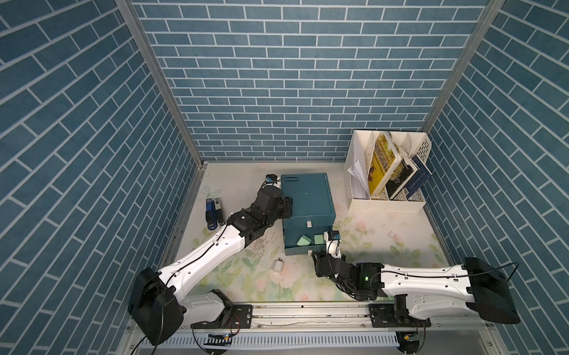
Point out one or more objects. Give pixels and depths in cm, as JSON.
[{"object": "yellow book", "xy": [386, 157], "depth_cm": 94.5}, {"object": "black stapler", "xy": [217, 206], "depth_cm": 101.5}, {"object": "metal base rail", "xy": [264, 316], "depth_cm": 76.7}, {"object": "black Moon and Sixpence book", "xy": [406, 168], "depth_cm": 94.6}, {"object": "blue stapler", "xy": [212, 224], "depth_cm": 96.5}, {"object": "white plastic file organizer", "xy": [385, 171], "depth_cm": 94.4}]
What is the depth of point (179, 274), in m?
0.427
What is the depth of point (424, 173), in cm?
97.0
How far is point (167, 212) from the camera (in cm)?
96.9
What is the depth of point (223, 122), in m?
1.076
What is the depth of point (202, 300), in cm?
57.1
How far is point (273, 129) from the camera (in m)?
1.106
